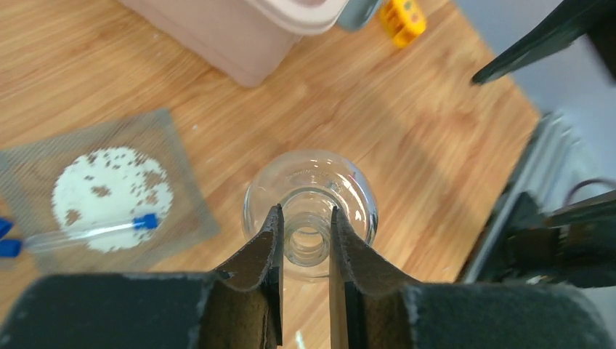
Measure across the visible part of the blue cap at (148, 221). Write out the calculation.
True size ≈ 1.8 cm
Opposite edges: (133, 221), (157, 221)
Size in the image = 157 - 133 = 24 px
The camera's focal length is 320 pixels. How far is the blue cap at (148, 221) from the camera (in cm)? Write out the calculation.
Distance from the camera = focal length * true size / size in the image = 320 * 1.8 / 24 = 24.0 cm
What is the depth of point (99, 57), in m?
0.272
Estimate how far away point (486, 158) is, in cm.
46.5
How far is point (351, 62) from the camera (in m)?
0.395
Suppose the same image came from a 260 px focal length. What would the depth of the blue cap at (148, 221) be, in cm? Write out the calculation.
Distance from the camera = focal length * true size / size in the image = 260 * 1.8 / 24 = 19.5 cm
